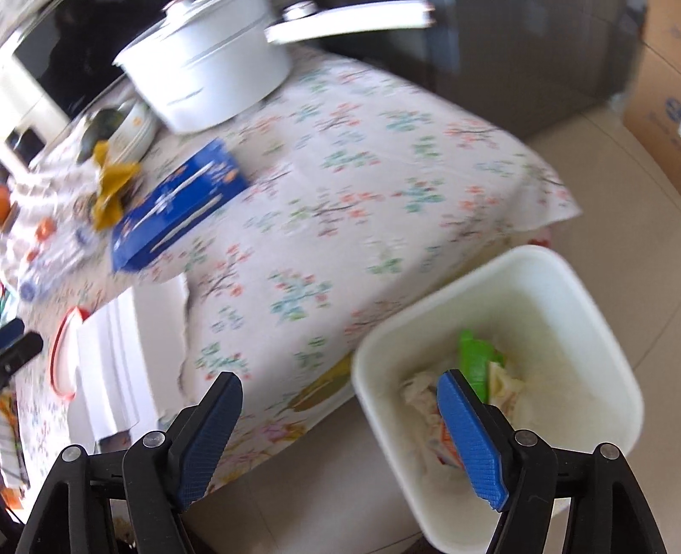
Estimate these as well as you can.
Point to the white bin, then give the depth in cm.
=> x=596, y=341, 20 cm
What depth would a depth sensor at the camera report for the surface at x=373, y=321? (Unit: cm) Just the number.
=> 23
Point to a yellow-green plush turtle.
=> no yellow-green plush turtle in this image
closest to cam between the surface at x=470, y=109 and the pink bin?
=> can't see any pink bin
